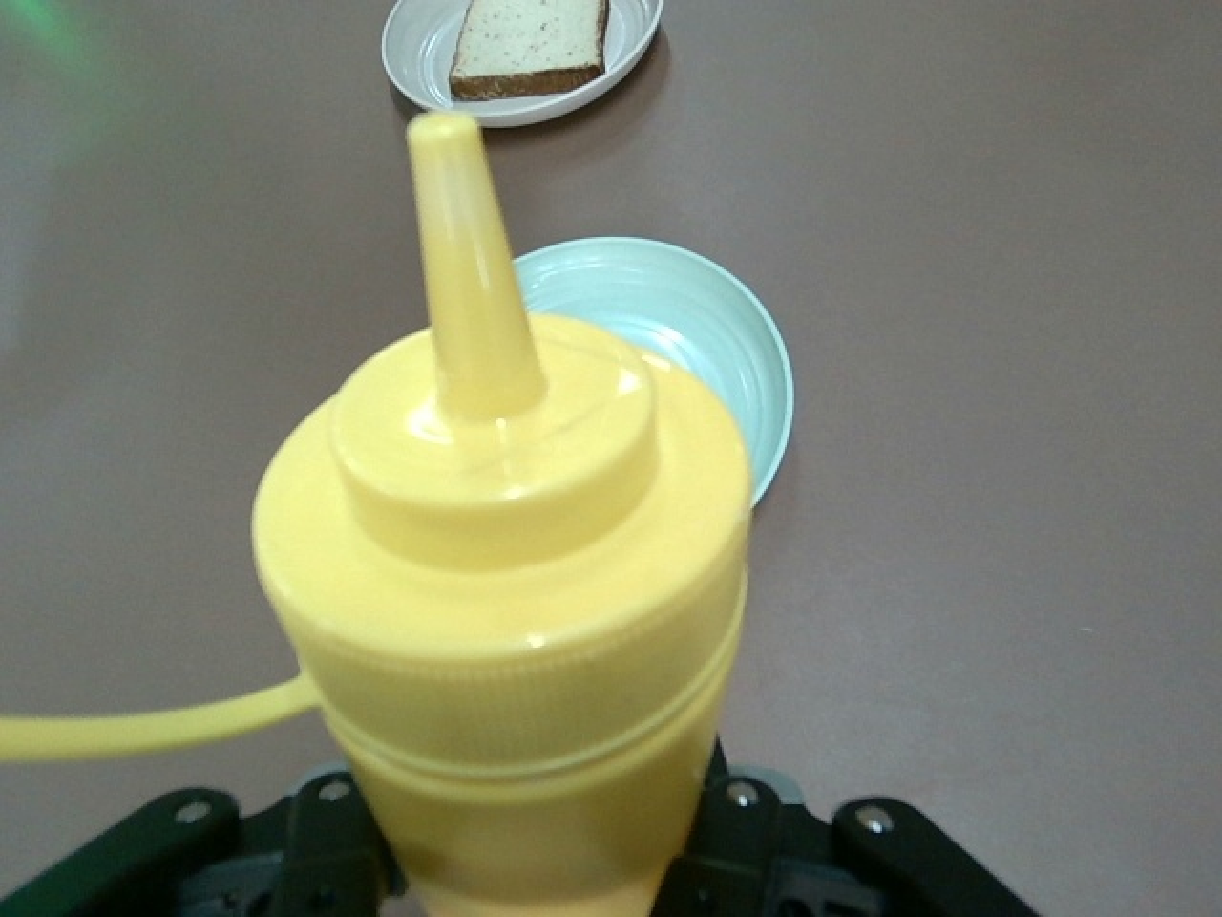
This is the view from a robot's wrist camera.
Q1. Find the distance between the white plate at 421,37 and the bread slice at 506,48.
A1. 2.9 inches.

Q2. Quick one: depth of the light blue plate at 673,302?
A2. 15.6 inches.

